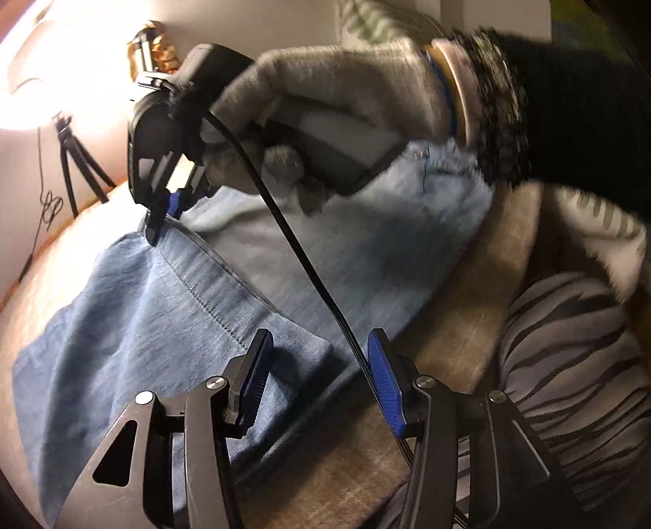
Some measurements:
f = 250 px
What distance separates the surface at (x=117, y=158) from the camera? 34.3 cm
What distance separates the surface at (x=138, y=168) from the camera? 12.4 cm
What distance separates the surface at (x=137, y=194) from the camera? 14.1 cm
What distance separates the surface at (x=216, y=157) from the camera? 11.7 cm
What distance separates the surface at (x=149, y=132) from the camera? 10.7 cm
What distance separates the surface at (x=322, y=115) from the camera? 10.4 cm
